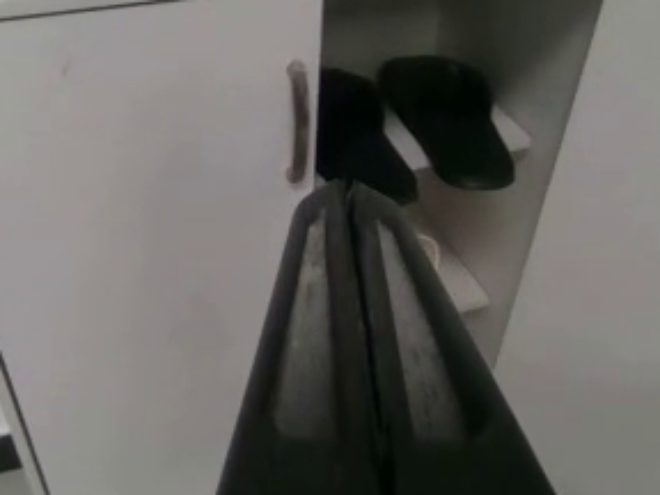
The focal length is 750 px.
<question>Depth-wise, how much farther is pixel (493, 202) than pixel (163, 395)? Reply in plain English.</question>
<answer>Depth difference is 17.2 cm.</answer>
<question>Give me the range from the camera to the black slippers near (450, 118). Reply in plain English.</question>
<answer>Depth: 72.1 cm.</answer>
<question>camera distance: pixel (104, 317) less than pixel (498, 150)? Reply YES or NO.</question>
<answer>YES</answer>
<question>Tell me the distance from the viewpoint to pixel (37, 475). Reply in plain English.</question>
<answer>Estimated at 61.9 cm.</answer>
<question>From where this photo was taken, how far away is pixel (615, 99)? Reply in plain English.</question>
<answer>Approximately 60.7 cm.</answer>
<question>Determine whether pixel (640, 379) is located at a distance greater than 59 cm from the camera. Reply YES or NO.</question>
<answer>YES</answer>
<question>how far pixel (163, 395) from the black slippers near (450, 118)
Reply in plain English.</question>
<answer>Approximately 36.5 cm.</answer>
